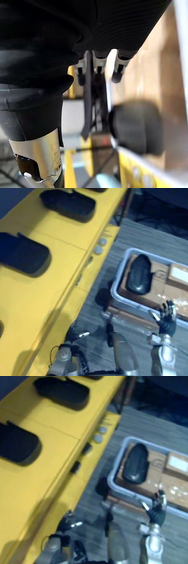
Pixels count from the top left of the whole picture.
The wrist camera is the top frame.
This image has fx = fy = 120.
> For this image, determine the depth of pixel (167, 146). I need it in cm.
20.4 centimeters.
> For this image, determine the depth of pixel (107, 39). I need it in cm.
7.9 centimeters.
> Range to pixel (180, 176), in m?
0.182 meters.
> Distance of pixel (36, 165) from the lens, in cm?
7.1 centimeters.
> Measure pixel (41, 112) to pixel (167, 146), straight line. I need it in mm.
220 millimeters.
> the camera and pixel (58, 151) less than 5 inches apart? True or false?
True.
